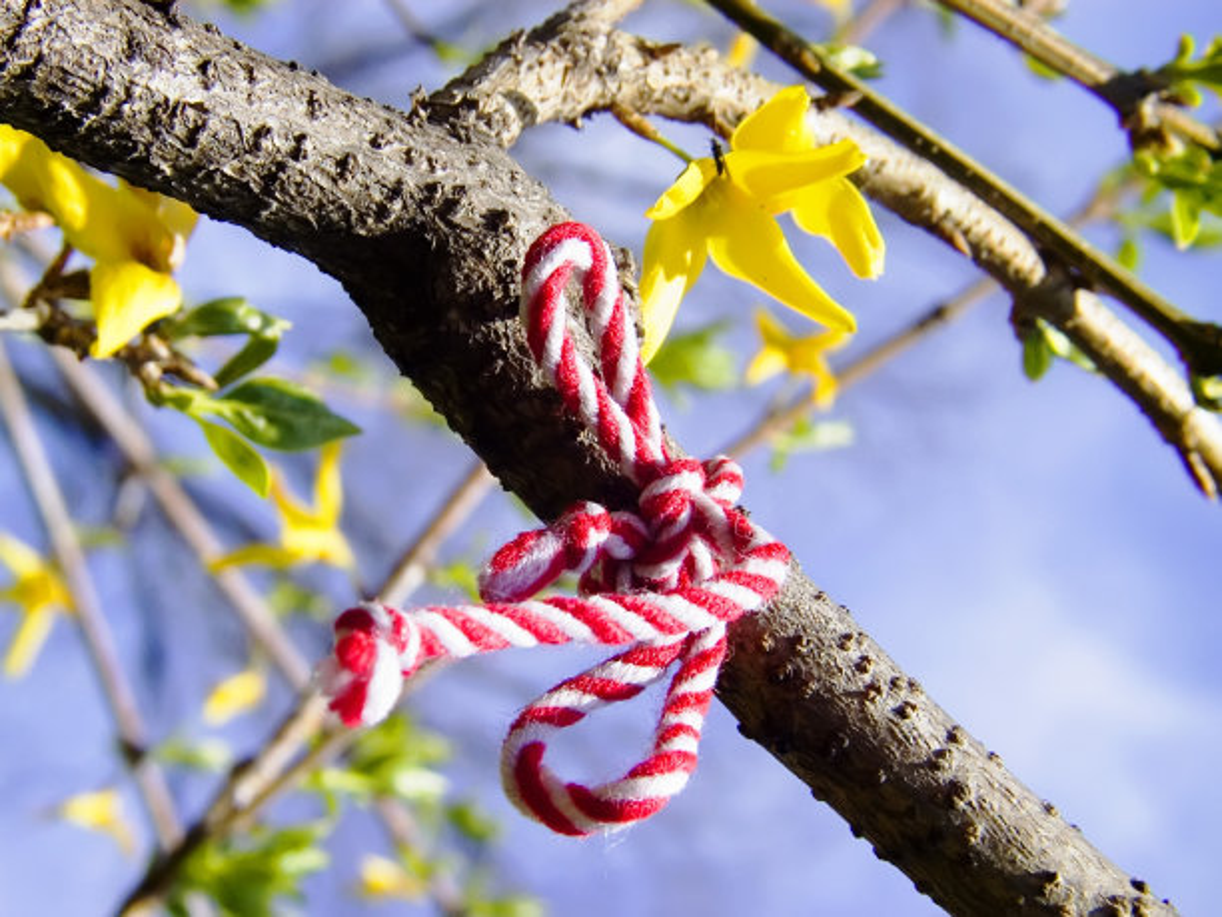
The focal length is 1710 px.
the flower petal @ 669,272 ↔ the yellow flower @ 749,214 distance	11 mm.
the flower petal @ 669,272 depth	200 mm.
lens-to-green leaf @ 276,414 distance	227 mm.
